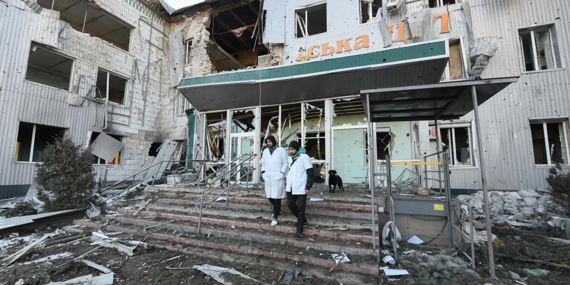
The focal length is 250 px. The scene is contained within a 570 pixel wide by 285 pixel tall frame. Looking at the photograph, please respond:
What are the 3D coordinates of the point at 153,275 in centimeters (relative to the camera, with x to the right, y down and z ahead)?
(-194, 196, 364)

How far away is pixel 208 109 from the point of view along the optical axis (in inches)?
406

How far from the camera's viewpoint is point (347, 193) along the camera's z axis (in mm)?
6445

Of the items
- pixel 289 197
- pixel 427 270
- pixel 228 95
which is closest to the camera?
pixel 427 270

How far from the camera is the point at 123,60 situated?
13398 mm

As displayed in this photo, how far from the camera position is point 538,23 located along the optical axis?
923 centimetres

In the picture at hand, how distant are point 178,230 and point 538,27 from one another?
46.0ft

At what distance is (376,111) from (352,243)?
2865mm

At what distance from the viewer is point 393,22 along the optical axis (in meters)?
10.1

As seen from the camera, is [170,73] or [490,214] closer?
[490,214]

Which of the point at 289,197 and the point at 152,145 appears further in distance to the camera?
the point at 152,145

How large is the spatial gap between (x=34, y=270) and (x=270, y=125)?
7579 millimetres

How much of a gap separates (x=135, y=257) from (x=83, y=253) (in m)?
1.07

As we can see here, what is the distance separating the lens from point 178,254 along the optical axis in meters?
4.39

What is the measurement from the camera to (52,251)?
463 cm

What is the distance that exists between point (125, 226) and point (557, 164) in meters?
11.9

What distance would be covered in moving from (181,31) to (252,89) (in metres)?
9.48

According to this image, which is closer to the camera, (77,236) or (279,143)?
(77,236)

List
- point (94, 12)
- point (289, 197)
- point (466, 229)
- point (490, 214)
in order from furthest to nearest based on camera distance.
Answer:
point (94, 12) > point (490, 214) > point (466, 229) > point (289, 197)

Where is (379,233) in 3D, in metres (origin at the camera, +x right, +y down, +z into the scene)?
(1.95, 1.88, 5.07)

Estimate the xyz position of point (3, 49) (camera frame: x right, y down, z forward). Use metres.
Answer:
(-10.59, -3.49, 9.28)

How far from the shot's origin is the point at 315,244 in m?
4.08

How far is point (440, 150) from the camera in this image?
6.18 m
